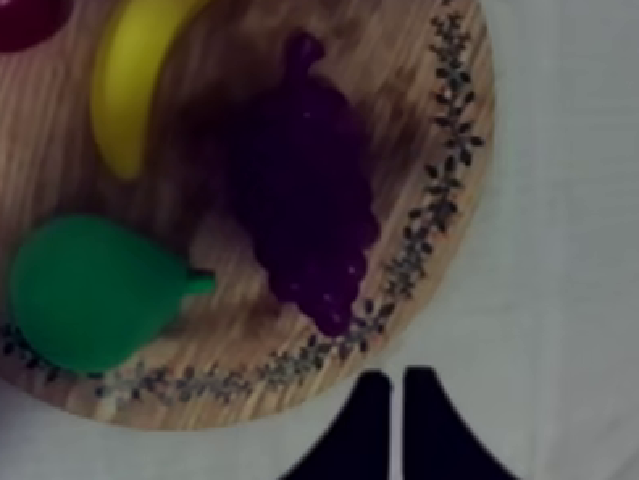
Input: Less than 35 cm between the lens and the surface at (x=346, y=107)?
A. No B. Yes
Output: B.
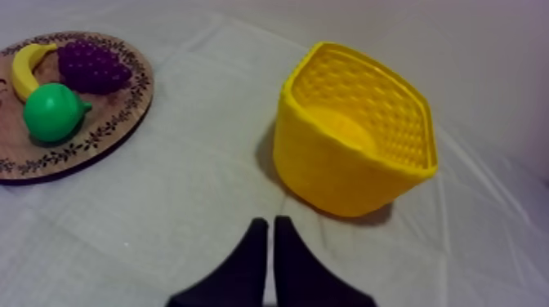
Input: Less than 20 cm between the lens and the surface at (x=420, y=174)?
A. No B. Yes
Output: A.
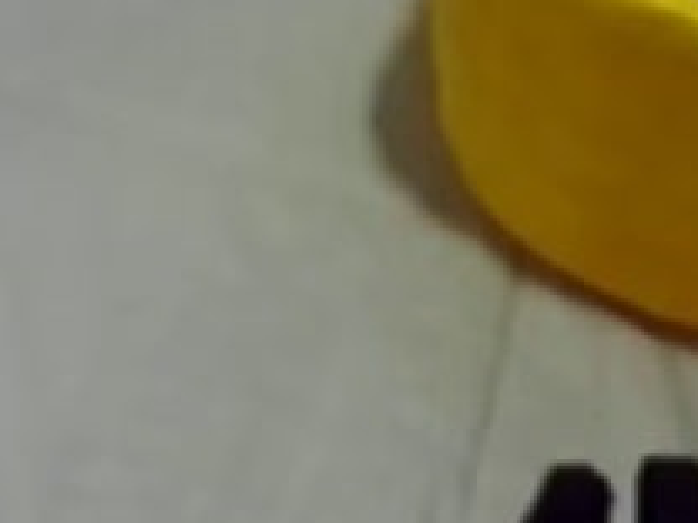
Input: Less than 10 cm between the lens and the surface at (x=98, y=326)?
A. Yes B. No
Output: B.
